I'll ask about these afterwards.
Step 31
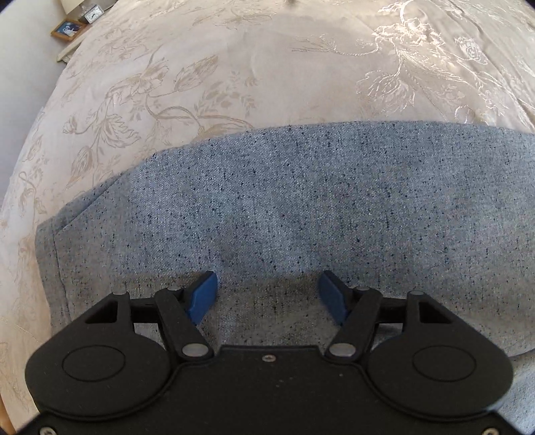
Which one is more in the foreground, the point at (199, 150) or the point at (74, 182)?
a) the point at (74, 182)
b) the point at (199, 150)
b
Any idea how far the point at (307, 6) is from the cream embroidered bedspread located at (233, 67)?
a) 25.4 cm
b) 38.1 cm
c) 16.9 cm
c
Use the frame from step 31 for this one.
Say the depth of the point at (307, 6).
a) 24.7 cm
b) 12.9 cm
a
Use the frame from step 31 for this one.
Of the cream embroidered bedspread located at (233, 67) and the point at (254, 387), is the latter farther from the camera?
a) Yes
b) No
b
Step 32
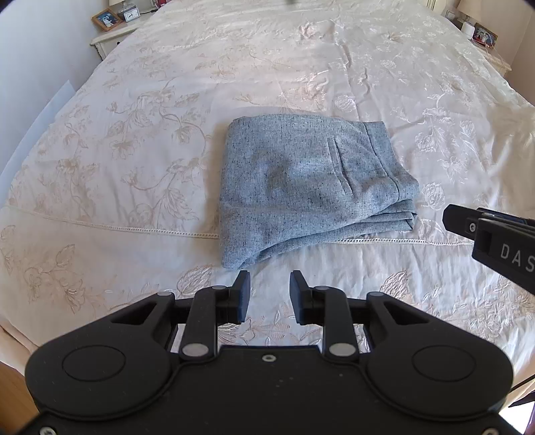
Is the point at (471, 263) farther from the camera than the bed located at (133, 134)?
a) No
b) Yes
a
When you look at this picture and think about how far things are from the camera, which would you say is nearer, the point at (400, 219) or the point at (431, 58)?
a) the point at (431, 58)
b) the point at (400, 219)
b
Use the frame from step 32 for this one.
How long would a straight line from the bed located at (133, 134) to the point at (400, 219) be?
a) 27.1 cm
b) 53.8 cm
b
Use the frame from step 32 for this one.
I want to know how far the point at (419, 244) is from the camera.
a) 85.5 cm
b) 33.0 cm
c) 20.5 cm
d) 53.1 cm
b
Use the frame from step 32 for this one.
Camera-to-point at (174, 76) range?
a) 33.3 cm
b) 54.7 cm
b
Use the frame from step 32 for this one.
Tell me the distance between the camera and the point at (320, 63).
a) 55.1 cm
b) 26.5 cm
a
